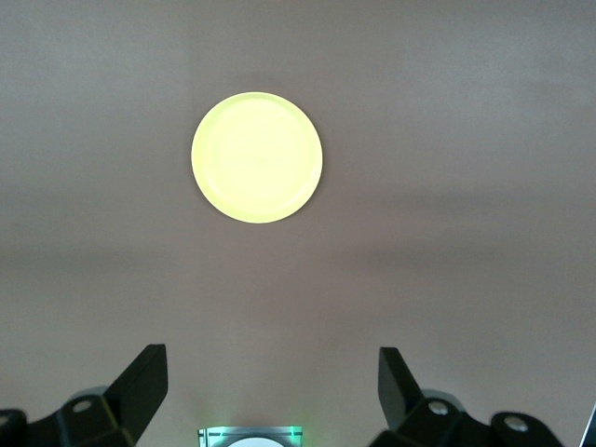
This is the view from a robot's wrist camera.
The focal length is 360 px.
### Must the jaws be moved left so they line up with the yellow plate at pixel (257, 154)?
Yep.

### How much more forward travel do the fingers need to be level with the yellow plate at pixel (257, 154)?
37.7 centimeters.

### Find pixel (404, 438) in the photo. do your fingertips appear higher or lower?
Higher.

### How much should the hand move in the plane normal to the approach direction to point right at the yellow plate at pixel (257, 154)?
4.8 centimeters left and 12.0 centimeters up.

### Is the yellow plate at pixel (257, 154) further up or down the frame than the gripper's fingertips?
Up.

